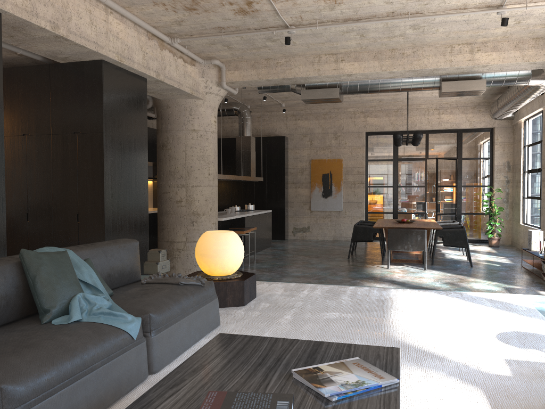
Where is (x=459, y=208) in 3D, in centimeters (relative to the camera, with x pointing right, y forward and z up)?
(515, 1303, -11)

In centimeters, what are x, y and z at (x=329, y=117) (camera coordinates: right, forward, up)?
(166, 1366, 252)

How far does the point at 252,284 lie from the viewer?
442cm

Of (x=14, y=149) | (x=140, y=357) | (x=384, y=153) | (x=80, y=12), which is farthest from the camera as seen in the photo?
(x=384, y=153)

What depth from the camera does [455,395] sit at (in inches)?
94.3

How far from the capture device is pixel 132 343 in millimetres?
2467

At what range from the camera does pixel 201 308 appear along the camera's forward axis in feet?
10.9

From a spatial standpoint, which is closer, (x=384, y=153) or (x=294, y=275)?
(x=294, y=275)

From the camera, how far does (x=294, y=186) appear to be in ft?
46.0

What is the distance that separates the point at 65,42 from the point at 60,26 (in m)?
0.25

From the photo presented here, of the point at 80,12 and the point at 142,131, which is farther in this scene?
the point at 142,131

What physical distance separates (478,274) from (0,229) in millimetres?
7323

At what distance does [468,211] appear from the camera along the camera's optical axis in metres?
13.0

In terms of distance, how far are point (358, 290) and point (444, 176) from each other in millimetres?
8937

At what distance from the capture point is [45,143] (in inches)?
226

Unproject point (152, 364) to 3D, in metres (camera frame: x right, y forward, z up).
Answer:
(-0.68, 2.66, -0.90)

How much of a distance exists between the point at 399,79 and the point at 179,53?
3663 mm

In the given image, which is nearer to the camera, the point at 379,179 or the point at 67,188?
the point at 67,188

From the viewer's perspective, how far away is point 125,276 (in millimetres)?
3346

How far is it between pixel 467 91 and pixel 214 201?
4568mm

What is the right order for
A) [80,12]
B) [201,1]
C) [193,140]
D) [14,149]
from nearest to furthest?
[80,12] < [201,1] < [14,149] < [193,140]

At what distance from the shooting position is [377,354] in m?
2.10

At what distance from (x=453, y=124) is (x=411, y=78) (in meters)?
5.49
